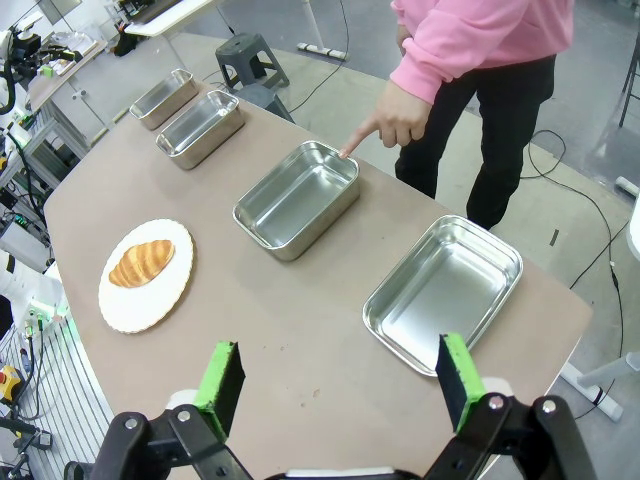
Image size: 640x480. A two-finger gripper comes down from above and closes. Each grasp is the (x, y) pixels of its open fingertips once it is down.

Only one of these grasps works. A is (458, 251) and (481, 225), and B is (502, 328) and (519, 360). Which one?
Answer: A

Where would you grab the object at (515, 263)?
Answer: [[399, 248], [435, 268]]

